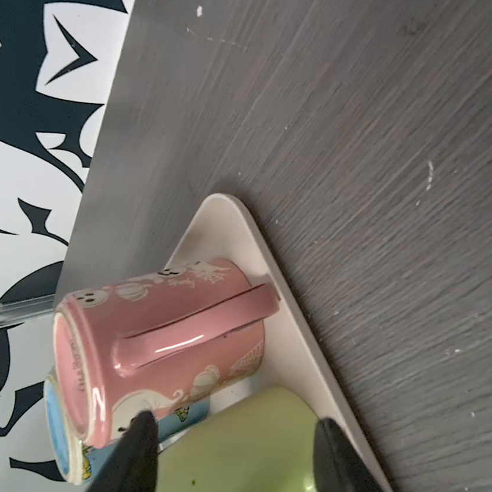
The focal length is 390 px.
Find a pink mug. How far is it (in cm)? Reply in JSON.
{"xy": [156, 338], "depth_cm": 21.2}
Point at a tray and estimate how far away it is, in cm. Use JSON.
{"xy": [222, 233], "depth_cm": 29.9}
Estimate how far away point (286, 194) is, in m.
0.24
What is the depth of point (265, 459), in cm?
21.3
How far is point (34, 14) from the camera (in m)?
0.40
